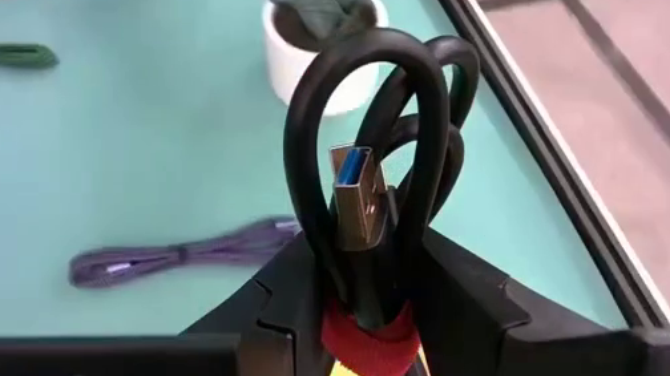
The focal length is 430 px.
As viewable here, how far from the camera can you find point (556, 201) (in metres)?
0.34

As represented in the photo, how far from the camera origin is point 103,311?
297 millimetres

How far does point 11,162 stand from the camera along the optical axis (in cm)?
34.0

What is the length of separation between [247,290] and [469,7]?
40.6 centimetres

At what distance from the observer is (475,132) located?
361mm

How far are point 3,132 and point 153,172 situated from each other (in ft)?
0.44

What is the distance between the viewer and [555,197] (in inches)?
13.34

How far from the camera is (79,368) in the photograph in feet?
0.11

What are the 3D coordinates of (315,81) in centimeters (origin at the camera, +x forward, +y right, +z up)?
(7.3, -0.3, 1.8)

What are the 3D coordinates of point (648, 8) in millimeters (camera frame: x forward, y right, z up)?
(1534, 1135, 650)

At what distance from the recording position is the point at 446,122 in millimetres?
82

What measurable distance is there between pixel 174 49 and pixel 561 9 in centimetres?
156.3

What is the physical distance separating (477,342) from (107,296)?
0.989 ft

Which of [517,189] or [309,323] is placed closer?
[309,323]

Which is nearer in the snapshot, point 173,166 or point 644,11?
point 173,166

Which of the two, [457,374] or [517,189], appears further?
[517,189]

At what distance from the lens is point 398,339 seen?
9.1 cm

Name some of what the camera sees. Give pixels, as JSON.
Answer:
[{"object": "black-and-red cable", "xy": [368, 184]}]
